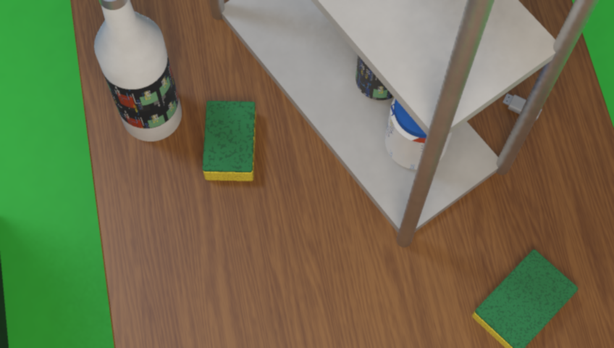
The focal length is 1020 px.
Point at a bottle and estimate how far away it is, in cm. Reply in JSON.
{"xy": [137, 72], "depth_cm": 110.4}
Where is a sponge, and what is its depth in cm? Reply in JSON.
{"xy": [229, 141], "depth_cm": 124.0}
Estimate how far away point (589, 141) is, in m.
1.282
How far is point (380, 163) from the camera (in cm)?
125.3
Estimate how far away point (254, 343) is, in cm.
118.8
